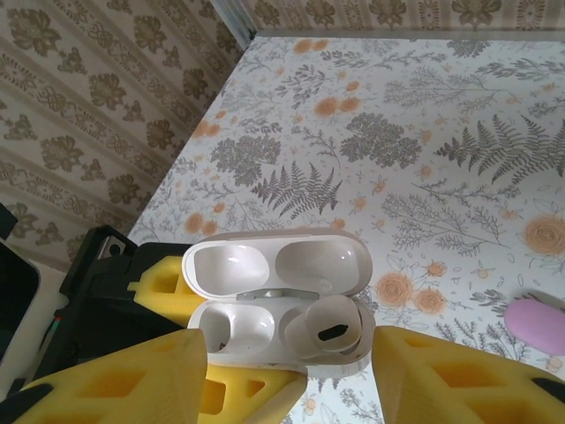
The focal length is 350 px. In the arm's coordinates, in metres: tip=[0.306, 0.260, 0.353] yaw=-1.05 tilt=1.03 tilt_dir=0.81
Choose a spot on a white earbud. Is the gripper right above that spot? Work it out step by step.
White earbud: pixel (324, 331)
Spot straight below the gripper: (298, 346)
Gap right in the image ~ 0.008 m
Gap up in the image ~ 0.004 m
Image right, in the arm's axes = (cos(yaw), sin(yaw)) = (cos(-1.05), sin(-1.05)) = (0.498, -0.867)
Image up, in the arm's axes = (-sin(yaw), cos(yaw)) = (0.867, 0.498)
Move = gap right * image right + gap up * image up = 0.008 * (0.498, -0.867) + 0.004 * (0.867, 0.498) = (0.007, -0.005) m
New position = tip + move = (0.306, 0.260) + (0.007, -0.005) = (0.313, 0.255) m
Length of the move = sqrt(0.007**2 + (-0.005)**2) = 0.009 m
Lined up (within 0.02 m)? 0.009 < 0.02, so yes
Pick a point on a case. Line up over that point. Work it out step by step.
Case: pixel (278, 309)
Spot straight below the gripper: (298, 346)
Gap right in the image ~ -0.007 m
Gap up in the image ~ 0.012 m
Image right, in the arm's axes = (cos(yaw), sin(yaw)) = (cos(-1.05), sin(-1.05)) = (0.498, -0.867)
Image up, in the arm's axes = (-sin(yaw), cos(yaw)) = (0.867, 0.498)
Move = gap right * image right + gap up * image up = -0.007 * (0.498, -0.867) + 0.012 * (0.867, 0.498) = (0.007, 0.012) m
New position = tip + move = (0.306, 0.260) + (0.007, 0.012) = (0.313, 0.272) m
Length of the move = sqrt(0.007**2 + 0.012**2) = 0.014 m
Lined up to begin with (within 0.02 m)? 0.014 < 0.02, so yes
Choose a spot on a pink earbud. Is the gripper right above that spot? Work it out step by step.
Pink earbud: pixel (540, 322)
Spot straight below the gripper: (298, 346)
Gap right in the image ~ 0.112 m
Gap up in the image ~ 0.050 m
Image right, in the arm's axes = (cos(yaw), sin(yaw)) = (cos(-1.05), sin(-1.05)) = (0.498, -0.867)
Image up, in the arm's axes = (-sin(yaw), cos(yaw)) = (0.867, 0.498)
Move = gap right * image right + gap up * image up = 0.112 * (0.498, -0.867) + 0.050 * (0.867, 0.498) = (0.099, -0.072) m
New position = tip + move = (0.306, 0.260) + (0.099, -0.072) = (0.405, 0.188) m
Length of the move = sqrt(0.099**2 + (-0.072)**2) = 0.122 m
Lined up (within 0.02 m)? 0.122 >= 0.02, so no
